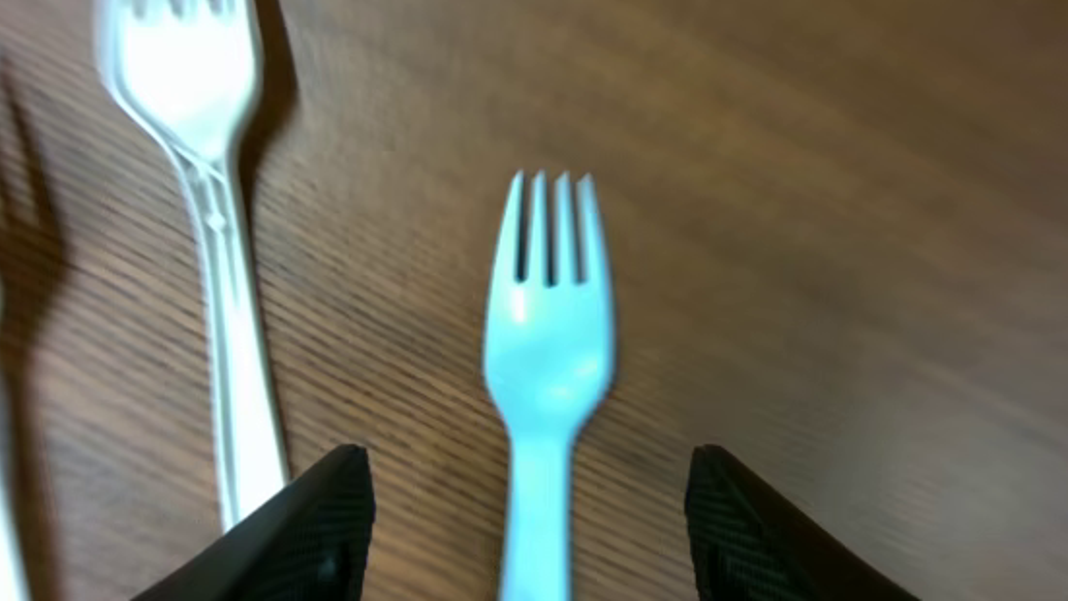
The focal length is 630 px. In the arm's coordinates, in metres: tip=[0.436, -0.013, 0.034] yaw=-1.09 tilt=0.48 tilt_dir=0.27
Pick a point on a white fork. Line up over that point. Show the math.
White fork: pixel (175, 30)
Going straight down, the gripper lands at: (511, 417)
Gap right in the picture ~ -0.067 m
Gap up in the picture ~ 0.075 m
Picture right, in the arm's axes = (cos(yaw), sin(yaw)) = (cos(-1.09), sin(-1.09)) = (0.462, -0.887)
Picture up, in the arm's axes = (-sin(yaw), cos(yaw)) = (0.887, 0.462)
Move = gap right * picture right + gap up * picture up = -0.067 * (0.462, -0.887) + 0.075 * (0.887, 0.462) = (0.036, 0.094) m
New position = tip + move = (0.436, -0.013) + (0.036, 0.094) = (0.472, 0.081) m
Distance to move = sqrt(0.036**2 + 0.094**2) = 0.101 m
Lined up to begin with (within 0.02 m)? 0.101 >= 0.02, so no
